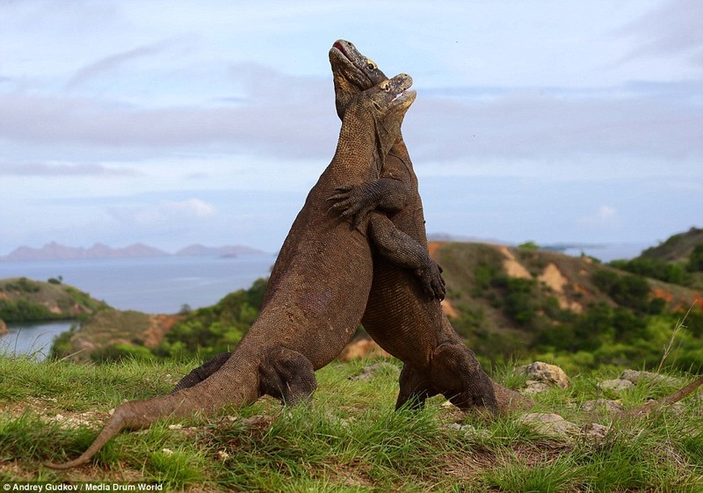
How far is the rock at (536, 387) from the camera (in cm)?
985.9
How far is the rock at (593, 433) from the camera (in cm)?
641.0
